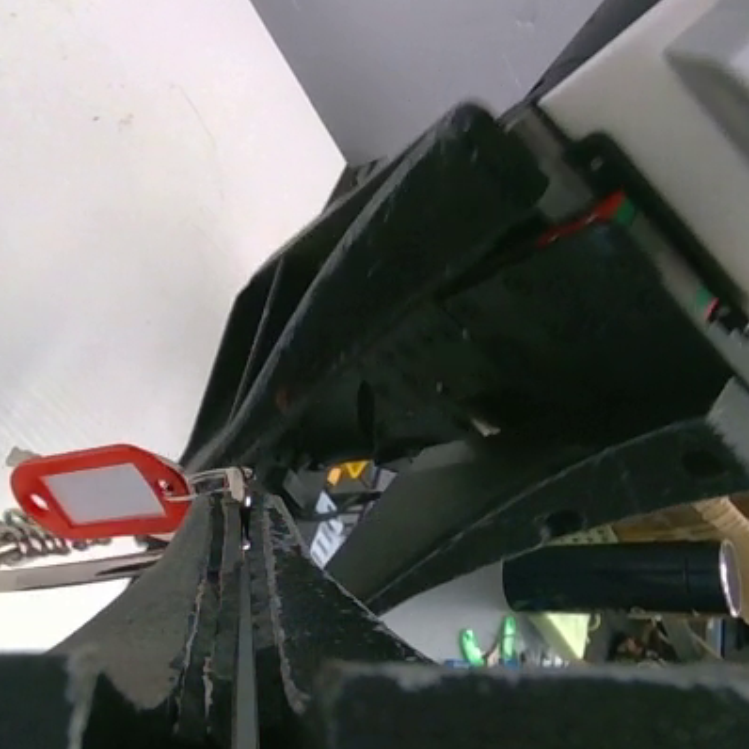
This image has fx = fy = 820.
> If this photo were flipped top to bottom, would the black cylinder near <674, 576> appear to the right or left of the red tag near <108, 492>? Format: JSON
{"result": "right"}
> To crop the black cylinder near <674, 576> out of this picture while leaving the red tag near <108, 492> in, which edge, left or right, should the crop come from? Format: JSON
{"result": "right"}
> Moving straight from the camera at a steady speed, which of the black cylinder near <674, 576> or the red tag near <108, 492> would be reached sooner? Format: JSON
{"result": "the red tag"}
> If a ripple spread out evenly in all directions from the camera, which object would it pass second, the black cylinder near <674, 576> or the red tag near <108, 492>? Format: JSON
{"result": "the black cylinder"}
